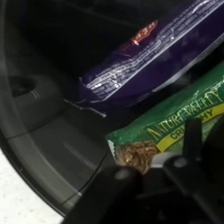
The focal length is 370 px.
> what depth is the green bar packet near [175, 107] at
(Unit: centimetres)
Approx. 25.3 cm
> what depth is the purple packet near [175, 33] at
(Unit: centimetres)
Approx. 21.8 cm
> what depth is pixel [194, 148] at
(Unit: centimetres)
Approx. 13.4 cm
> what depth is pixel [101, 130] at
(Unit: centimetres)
Approx. 29.2 cm
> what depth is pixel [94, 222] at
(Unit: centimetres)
Approx. 9.9 cm
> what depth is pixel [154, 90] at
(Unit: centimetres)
Approx. 23.8 cm
